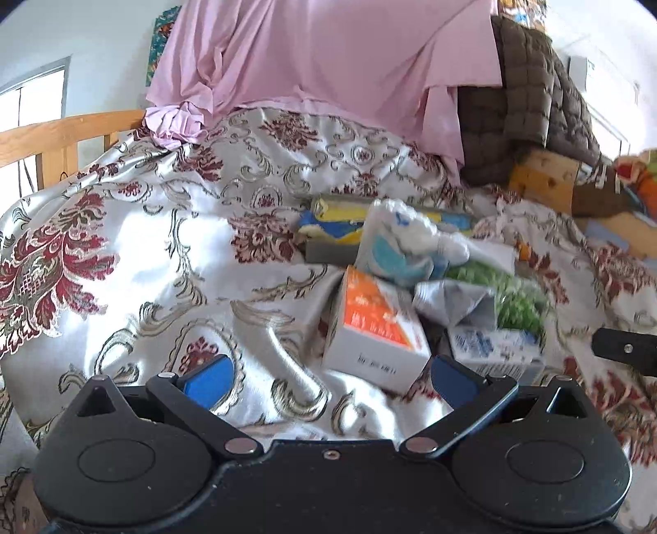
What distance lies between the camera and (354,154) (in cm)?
71.7

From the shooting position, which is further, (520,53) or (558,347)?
(520,53)

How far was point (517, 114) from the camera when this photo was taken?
0.655 meters

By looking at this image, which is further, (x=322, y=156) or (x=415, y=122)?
(x=415, y=122)

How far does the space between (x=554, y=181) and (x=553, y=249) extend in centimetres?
29.7

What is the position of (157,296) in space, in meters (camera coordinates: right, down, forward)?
(-0.168, 0.013, 0.262)

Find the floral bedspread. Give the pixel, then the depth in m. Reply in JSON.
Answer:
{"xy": [136, 263], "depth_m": 0.243}

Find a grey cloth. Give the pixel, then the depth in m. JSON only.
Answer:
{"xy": [456, 297], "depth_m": 0.267}

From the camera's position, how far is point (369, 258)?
1.152ft

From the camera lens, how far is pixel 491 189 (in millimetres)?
767

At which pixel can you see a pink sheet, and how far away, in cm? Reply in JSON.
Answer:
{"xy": [328, 61], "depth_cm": 90.9}

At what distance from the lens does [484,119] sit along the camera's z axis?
77.7cm

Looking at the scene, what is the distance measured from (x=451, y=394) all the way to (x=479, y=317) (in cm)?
20.1

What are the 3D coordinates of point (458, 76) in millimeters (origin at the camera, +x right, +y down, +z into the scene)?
(398, -649, 744)

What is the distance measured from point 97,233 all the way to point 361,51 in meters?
1.124

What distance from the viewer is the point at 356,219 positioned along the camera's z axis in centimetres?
59.3

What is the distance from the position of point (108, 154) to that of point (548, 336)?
82.0 centimetres

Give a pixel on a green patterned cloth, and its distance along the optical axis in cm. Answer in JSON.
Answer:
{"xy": [517, 296], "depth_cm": 32.2}

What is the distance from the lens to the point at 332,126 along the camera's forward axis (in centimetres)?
76.5

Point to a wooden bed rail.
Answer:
(61, 136)

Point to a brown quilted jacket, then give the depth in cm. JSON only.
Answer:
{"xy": [525, 95], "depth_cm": 62.3}

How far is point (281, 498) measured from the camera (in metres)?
0.045

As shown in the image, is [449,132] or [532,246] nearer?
[532,246]
